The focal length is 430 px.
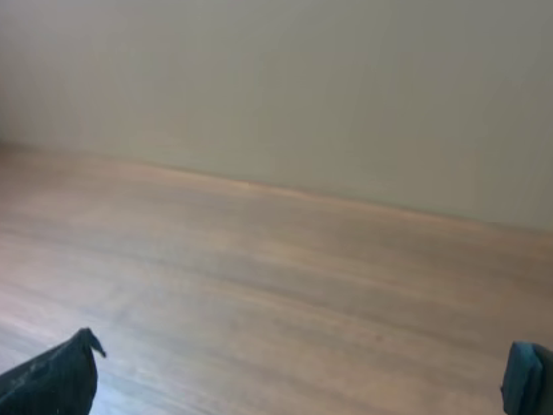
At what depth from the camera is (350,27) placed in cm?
54.2

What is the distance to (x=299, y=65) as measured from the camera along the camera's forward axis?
0.60 meters

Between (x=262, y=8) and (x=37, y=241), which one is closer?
(x=262, y=8)

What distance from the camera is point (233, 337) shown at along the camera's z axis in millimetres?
455

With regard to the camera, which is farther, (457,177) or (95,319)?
(457,177)

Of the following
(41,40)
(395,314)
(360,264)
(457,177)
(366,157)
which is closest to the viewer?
(395,314)

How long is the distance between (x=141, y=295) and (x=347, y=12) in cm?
42.9

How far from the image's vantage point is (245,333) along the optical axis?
18.07 inches

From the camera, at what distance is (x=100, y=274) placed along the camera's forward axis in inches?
22.08

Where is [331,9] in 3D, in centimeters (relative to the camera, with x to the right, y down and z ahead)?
(7.1, -25.1, 54.2)

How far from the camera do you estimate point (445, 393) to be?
37.6 cm

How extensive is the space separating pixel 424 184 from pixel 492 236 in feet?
0.38

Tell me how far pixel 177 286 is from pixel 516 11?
0.50 metres

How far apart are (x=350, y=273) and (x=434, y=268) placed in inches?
4.09

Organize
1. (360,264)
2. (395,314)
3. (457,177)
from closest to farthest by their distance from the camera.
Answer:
1. (395,314)
2. (360,264)
3. (457,177)

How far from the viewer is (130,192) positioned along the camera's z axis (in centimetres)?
74.1

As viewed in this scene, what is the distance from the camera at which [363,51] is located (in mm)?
549

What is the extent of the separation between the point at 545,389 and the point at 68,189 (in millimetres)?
802

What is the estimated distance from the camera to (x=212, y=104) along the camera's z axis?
2.293 ft

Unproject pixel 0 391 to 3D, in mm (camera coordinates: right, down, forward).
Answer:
(-43, 29, 71)

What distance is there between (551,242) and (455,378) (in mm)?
270

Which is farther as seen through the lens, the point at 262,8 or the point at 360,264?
the point at 262,8

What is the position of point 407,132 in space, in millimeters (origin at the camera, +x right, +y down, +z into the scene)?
(180, -103, 577)
